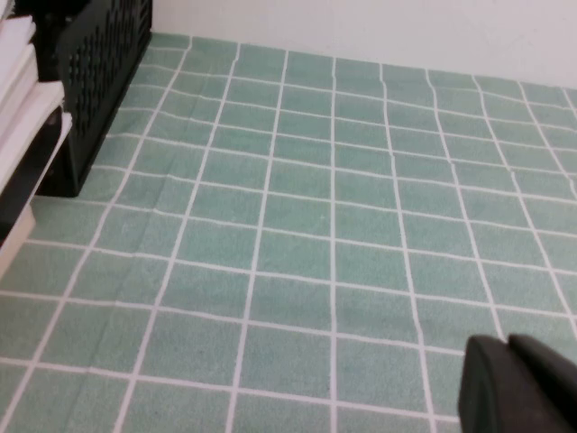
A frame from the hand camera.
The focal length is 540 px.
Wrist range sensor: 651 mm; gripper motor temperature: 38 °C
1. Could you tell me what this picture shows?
A green surface with a grid of pale lines fills most of the view, with a black perforated object and some white pieces at the left and a blurry dark shape in the bottom right corner.
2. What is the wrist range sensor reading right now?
The wrist range sensor reads 651 mm.
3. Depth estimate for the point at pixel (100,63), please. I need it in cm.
36.6 centimeters or so.
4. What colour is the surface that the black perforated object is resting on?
Green
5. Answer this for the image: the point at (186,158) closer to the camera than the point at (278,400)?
No.
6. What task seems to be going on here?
No clear task can be made out from this view.
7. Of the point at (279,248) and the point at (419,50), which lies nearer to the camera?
The point at (279,248).
